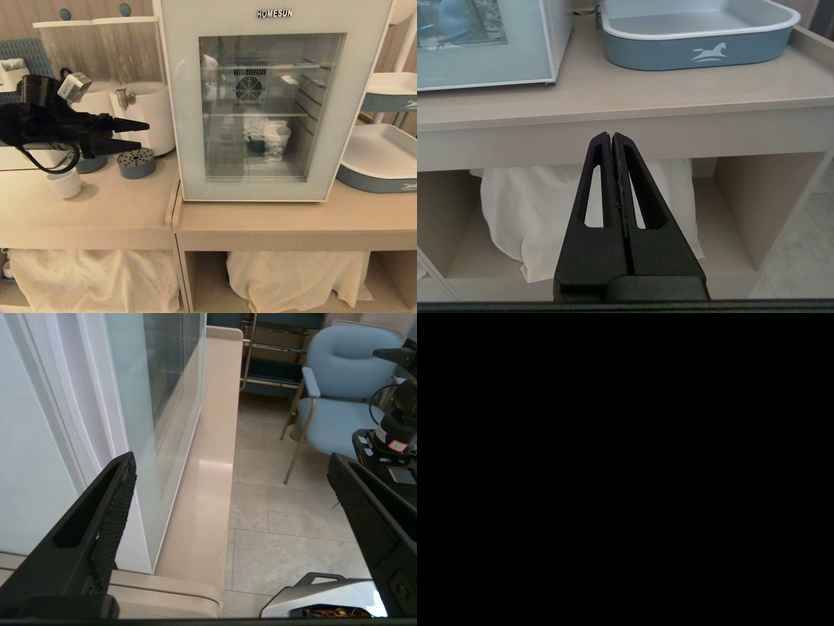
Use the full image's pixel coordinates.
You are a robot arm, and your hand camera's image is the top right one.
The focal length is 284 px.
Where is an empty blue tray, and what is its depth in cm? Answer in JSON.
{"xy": [690, 48], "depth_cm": 46.3}
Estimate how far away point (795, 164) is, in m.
0.538
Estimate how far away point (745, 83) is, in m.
0.433
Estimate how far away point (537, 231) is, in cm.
71.8
